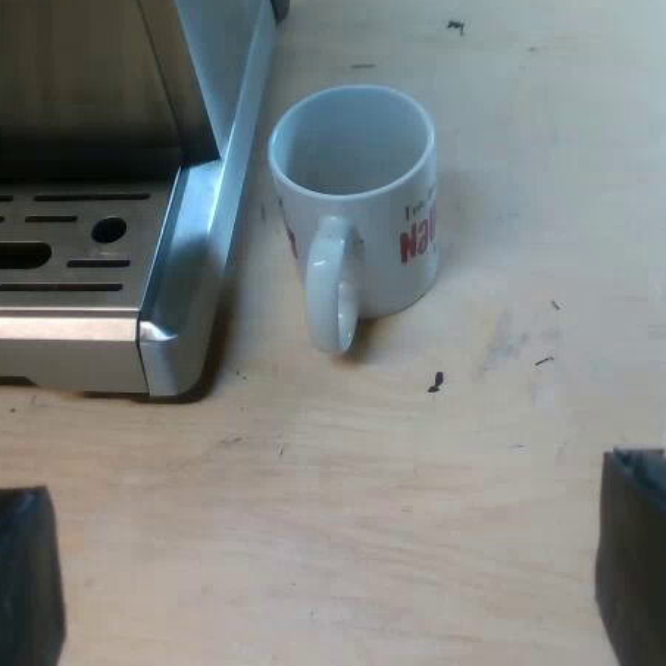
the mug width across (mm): 77
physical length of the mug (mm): 121
